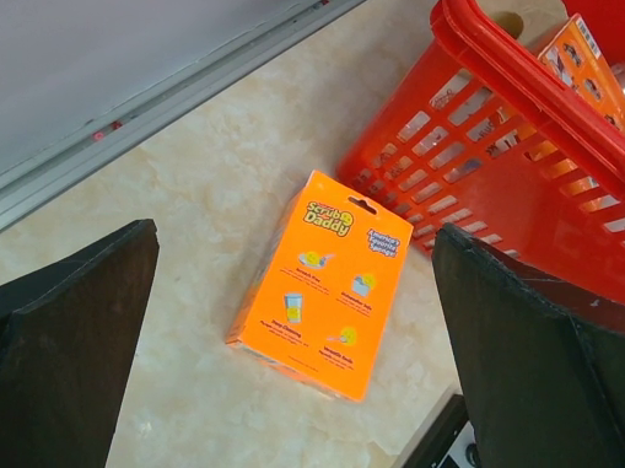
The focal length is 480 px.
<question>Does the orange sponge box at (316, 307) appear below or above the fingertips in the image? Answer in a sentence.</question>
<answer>In the image, the orange sponge box at (316, 307) is below the fingertips.</answer>
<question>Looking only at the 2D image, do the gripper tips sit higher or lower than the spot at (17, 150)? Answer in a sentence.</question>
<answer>The gripper tips are lower in the 2D image.</answer>
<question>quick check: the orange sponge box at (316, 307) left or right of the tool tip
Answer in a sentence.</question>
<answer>The lateral correction needed for the orange sponge box at (316, 307) is to the right.</answer>
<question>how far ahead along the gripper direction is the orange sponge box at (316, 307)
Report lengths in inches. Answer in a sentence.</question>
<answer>The fingertips would draw even with the orange sponge box at (316, 307) after a forward move of 2.9 in.</answer>
